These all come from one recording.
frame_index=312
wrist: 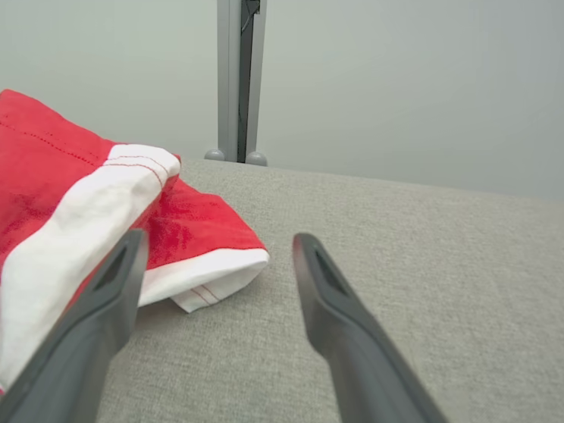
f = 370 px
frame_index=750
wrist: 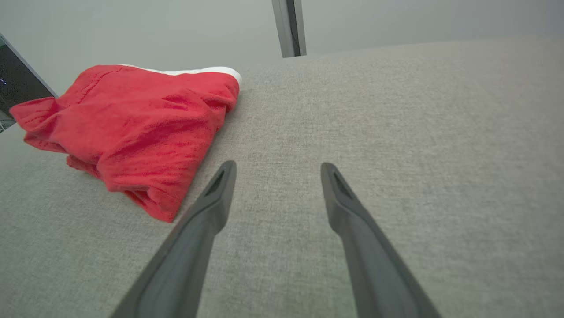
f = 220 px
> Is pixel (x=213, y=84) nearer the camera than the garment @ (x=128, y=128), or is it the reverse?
the garment @ (x=128, y=128)
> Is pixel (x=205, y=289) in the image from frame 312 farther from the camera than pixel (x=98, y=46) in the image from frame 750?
no
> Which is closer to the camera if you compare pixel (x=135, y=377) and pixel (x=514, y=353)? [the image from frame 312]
pixel (x=135, y=377)
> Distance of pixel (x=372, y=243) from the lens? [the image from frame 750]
0.067 m
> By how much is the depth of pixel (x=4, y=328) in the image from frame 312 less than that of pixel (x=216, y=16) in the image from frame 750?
0.456 m
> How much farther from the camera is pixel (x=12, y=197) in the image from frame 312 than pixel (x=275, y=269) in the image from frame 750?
0.027 m
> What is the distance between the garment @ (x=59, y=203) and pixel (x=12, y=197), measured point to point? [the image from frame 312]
0.019 m
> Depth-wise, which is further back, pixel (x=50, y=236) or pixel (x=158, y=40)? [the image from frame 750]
pixel (x=158, y=40)
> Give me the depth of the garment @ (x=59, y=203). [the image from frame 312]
0.144 m
